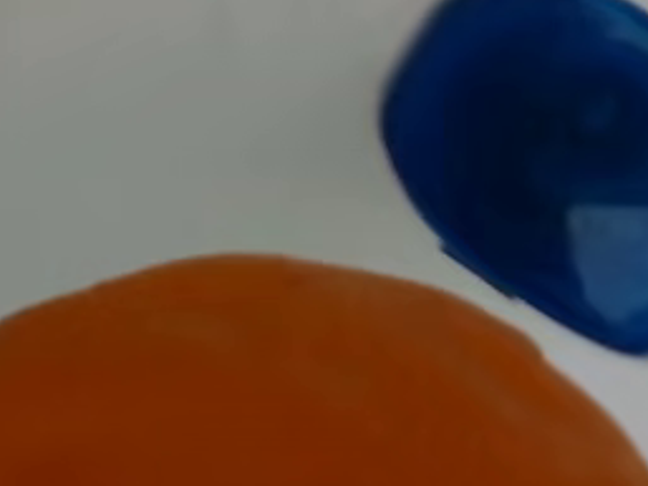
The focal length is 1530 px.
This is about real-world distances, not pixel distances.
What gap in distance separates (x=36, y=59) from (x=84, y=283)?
50 millimetres

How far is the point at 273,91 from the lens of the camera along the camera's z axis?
0.33m

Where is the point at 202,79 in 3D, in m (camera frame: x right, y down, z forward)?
(-0.026, -0.035, 0.328)

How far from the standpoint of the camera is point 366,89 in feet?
1.07

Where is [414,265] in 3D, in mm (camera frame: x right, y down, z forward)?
(19, 5, 330)

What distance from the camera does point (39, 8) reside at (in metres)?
0.33

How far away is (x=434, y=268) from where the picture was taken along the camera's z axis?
0.33 m

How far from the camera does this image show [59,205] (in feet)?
1.09

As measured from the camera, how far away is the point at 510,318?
1.083 ft

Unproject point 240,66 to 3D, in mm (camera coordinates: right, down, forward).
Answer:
(-18, -38, 327)

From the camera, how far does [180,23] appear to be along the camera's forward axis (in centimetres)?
32.6

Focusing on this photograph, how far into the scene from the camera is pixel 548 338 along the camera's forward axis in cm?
33.1

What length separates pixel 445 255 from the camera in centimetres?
33.0
